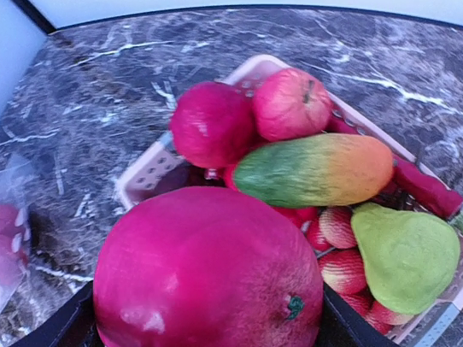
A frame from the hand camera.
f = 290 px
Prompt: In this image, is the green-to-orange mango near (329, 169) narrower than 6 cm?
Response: Yes

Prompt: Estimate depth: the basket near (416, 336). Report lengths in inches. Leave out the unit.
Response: 5.9

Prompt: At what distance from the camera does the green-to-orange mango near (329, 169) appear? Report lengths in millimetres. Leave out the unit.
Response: 174

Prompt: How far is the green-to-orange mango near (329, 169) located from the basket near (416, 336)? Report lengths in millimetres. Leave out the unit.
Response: 152

